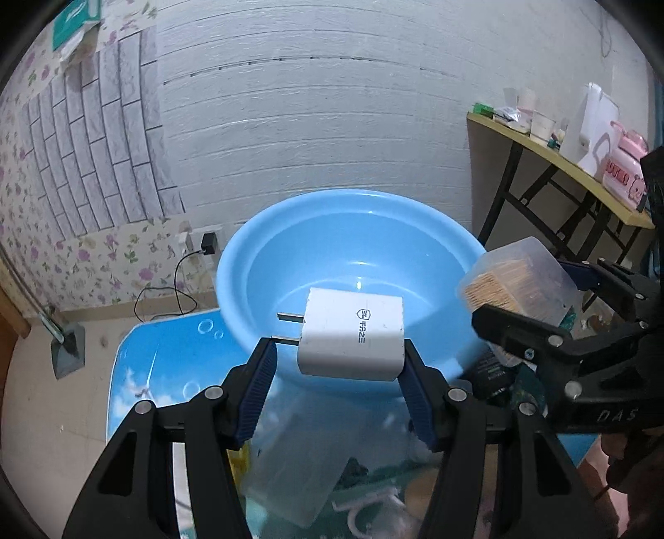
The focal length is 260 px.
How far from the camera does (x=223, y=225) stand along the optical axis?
734 mm

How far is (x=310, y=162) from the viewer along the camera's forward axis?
0.658 m

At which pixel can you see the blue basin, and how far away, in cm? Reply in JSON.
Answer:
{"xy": [359, 285], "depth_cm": 31.6}

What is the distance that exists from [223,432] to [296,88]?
0.679m

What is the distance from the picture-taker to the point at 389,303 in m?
0.115

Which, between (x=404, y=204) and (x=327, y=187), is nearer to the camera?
(x=404, y=204)

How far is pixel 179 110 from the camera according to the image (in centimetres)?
45.3

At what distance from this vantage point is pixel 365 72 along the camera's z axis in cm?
49.5

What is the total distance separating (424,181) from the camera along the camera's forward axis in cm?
77.0

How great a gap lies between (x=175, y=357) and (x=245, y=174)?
1.816 ft

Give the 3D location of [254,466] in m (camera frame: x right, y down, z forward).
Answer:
(-0.067, 0.160, 0.164)

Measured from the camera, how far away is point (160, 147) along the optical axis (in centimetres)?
50.3

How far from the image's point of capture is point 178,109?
45.0cm

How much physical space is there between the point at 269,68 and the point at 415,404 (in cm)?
68.5

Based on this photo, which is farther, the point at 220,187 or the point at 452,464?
the point at 220,187

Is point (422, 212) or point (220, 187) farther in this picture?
point (220, 187)

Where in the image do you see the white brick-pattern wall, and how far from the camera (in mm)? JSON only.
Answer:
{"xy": [332, 125], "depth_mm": 591}

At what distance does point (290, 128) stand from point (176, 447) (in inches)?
27.01

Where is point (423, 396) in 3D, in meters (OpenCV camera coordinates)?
(0.031, 0.041, 0.077)
